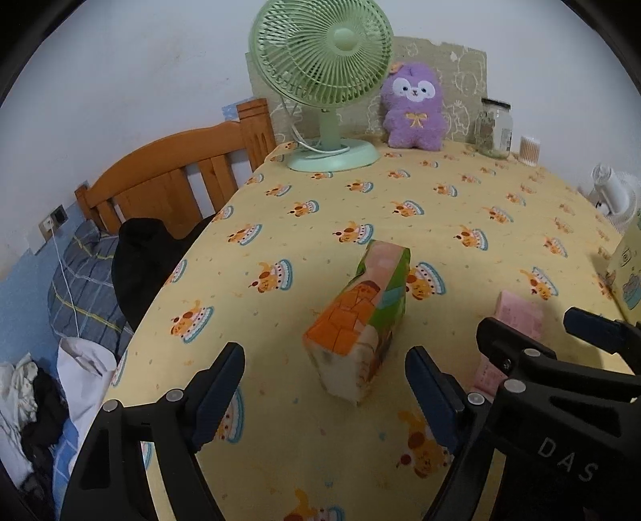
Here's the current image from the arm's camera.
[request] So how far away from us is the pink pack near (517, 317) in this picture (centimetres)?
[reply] The pink pack near (517, 317) sits about 12.7 cm away.
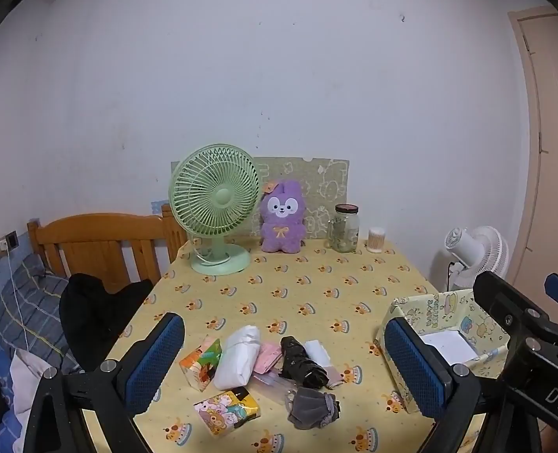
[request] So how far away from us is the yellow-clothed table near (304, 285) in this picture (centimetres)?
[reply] The yellow-clothed table near (304, 285) sits about 55.6 cm away.
